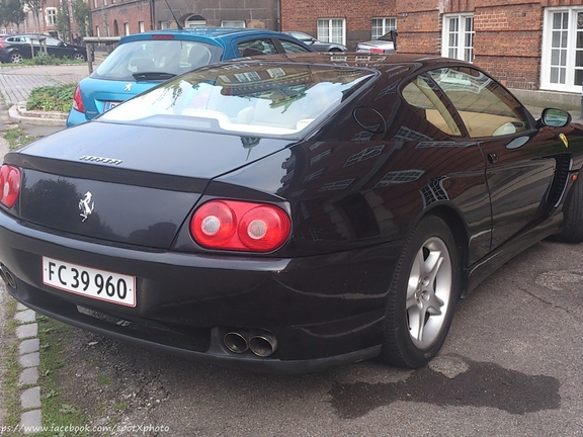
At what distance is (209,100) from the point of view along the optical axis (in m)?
3.95

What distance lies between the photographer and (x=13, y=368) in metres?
3.64

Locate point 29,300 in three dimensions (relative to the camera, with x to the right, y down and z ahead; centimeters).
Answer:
(-123, 39, 350)

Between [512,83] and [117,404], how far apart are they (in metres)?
13.9

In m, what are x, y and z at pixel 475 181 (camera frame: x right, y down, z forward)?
(0.96, -0.19, 3.88)

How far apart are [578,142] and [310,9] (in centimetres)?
3118

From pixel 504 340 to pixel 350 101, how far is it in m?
1.54

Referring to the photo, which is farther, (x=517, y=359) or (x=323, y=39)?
(x=323, y=39)

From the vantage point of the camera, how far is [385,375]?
139 inches

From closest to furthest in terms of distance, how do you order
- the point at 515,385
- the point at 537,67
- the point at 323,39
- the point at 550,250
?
the point at 515,385
the point at 550,250
the point at 537,67
the point at 323,39

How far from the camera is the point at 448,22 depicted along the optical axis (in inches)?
723

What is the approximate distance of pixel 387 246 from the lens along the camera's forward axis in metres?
3.18

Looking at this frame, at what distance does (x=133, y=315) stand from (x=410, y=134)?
1570 mm

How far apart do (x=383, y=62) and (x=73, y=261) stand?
204 centimetres

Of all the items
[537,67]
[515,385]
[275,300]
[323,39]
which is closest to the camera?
[275,300]

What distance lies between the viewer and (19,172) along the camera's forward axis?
3.48m

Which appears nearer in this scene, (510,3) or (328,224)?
(328,224)

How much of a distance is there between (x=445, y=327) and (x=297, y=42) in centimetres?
595

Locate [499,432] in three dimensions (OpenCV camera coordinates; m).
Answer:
(0.85, 0.88, 3.03)

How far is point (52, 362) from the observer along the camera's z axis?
368 cm

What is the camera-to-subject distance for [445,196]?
3578mm

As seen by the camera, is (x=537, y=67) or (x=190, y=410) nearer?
(x=190, y=410)

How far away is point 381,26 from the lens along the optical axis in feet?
116
